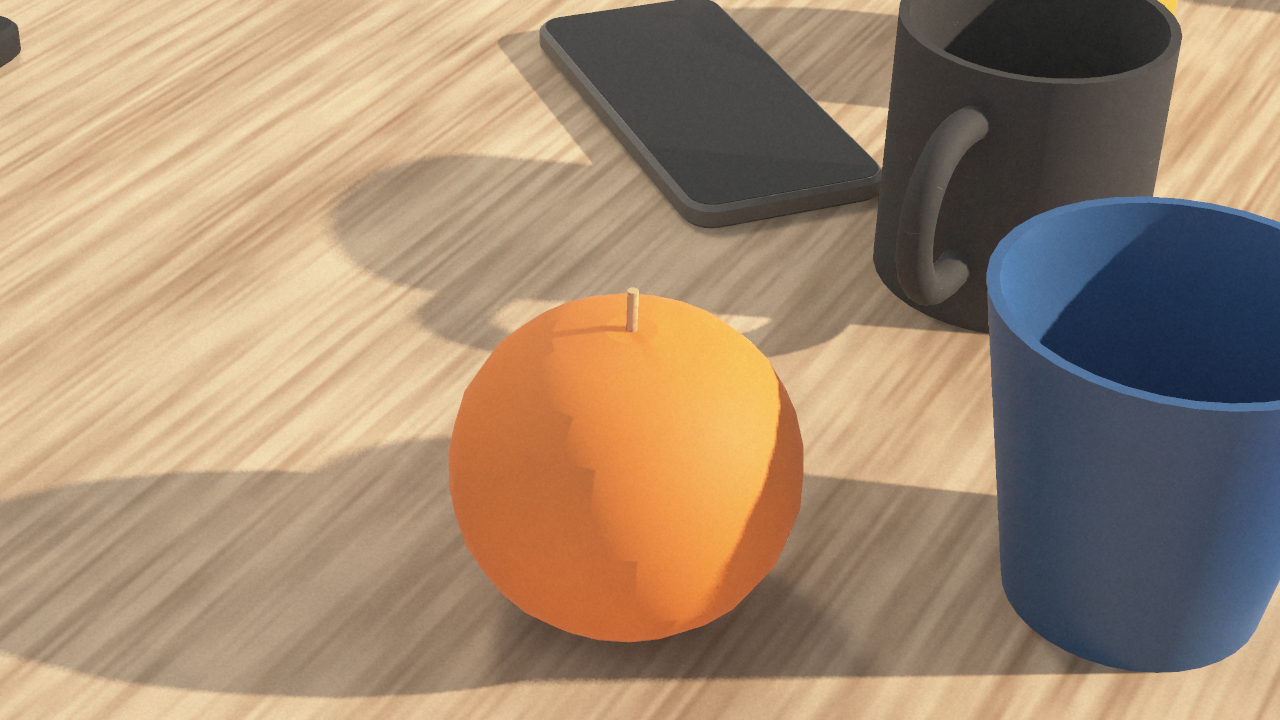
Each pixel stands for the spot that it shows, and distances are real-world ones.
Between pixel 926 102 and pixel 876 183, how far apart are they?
0.083 m

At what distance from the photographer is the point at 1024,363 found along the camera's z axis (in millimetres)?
493

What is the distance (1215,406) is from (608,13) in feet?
1.220

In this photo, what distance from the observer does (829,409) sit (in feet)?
2.009

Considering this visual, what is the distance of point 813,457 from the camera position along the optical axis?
23.38 inches

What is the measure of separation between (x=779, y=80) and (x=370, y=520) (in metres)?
0.258

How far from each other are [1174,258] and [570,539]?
16.8cm

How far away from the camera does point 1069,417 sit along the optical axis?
488 mm

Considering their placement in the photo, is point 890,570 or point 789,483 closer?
point 789,483

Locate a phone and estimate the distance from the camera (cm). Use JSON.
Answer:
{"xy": [709, 113], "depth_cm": 73.4}

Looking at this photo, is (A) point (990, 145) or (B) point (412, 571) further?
(A) point (990, 145)

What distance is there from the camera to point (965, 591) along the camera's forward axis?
55.0cm

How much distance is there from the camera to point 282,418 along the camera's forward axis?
0.600 meters

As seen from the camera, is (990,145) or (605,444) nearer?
(605,444)

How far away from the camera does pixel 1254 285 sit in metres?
0.542

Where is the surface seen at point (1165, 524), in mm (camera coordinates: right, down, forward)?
(114, 36, 494)

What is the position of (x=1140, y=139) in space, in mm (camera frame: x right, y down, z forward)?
(137, -60, 622)

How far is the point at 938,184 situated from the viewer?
59.3 centimetres
